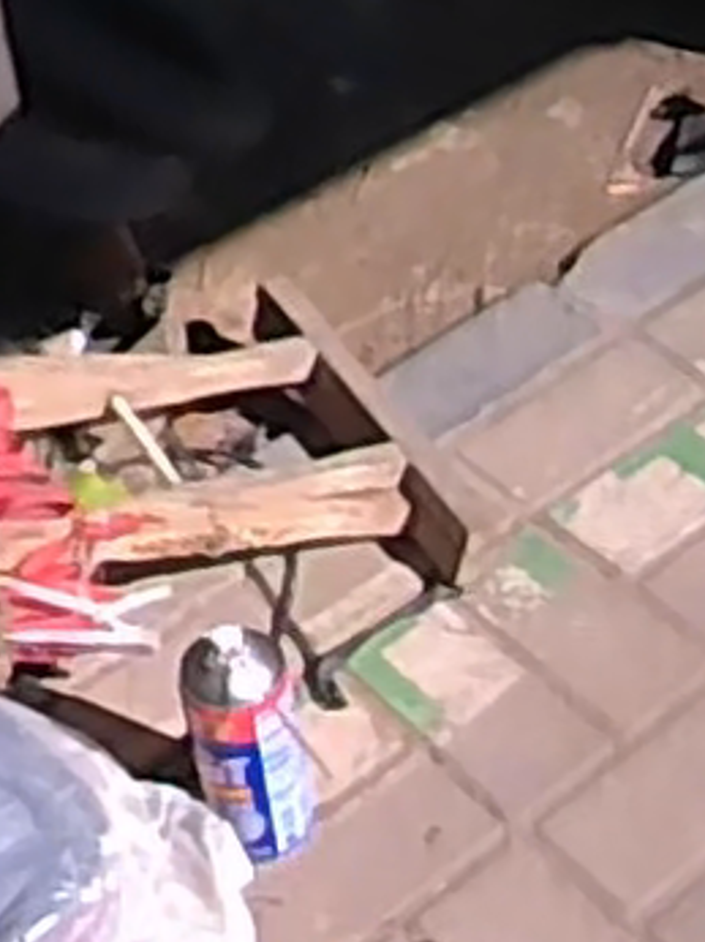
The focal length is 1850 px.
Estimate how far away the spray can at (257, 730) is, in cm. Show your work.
Endpoints: (216, 626), (281, 860)
Physical span ≈ 14.6 cm
Apparent span = √((281 - 216)² + (860 - 626)²) = 243 px
Depth = focal length · physical span / apparent span = 1850 · 14.6 / 243 = 111.2 cm
